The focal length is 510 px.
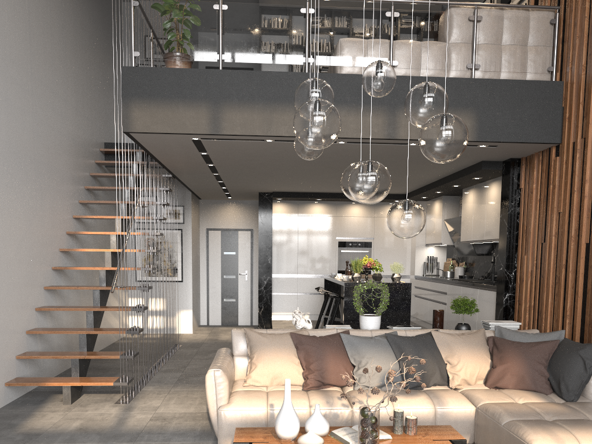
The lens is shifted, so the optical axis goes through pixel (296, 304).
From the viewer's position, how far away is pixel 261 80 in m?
4.84

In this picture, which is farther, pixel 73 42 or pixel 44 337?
pixel 73 42

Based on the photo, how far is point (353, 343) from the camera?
443cm

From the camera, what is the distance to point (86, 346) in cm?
543

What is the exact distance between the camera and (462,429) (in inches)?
155

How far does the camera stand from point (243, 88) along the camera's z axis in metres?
4.83

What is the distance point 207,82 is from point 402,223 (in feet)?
9.28

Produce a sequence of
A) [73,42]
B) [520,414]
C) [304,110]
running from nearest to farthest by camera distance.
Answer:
1. [304,110]
2. [520,414]
3. [73,42]

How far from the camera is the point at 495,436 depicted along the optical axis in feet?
11.9

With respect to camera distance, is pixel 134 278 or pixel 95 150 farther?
pixel 134 278

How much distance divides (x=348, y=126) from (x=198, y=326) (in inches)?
253

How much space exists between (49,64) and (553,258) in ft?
19.9

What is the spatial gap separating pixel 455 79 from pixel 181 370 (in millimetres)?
4586

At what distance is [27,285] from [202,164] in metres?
2.55

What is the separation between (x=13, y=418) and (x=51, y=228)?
245cm

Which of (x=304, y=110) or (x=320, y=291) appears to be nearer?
(x=304, y=110)

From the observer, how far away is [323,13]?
489 centimetres

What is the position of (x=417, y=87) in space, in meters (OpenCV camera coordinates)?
(0.65, -1.16, 2.72)

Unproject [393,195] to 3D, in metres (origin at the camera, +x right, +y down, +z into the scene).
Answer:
(1.80, -2.01, 9.30)

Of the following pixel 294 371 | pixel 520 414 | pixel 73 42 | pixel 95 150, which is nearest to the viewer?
pixel 520 414

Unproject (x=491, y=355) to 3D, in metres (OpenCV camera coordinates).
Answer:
(1.83, 0.48, 4.73)

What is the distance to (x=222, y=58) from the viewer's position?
16.0 feet

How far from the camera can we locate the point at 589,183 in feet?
15.2
